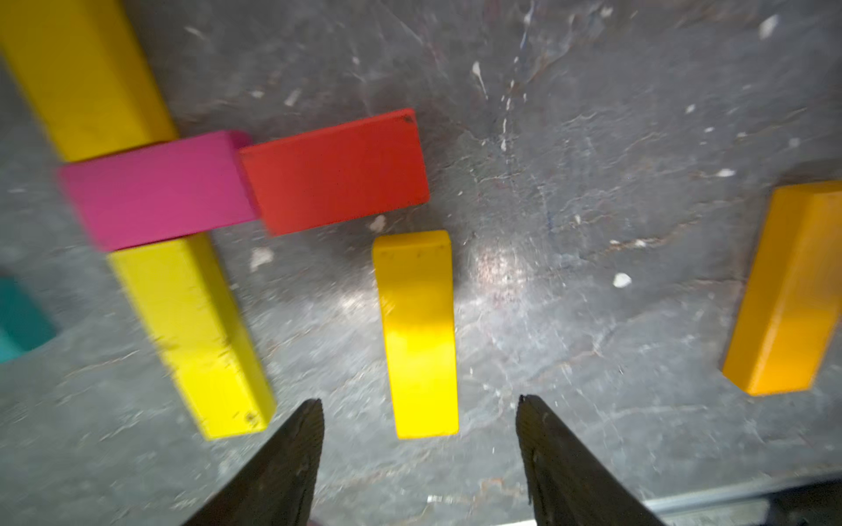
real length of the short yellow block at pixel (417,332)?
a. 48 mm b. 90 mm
b

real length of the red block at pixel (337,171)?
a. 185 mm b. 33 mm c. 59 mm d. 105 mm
c

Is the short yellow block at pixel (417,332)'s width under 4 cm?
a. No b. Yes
b

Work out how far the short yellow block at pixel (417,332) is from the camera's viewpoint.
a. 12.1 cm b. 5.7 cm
a

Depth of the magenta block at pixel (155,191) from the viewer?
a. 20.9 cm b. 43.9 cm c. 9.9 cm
c

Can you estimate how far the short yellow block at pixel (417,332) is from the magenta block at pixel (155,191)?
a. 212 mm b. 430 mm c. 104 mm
c

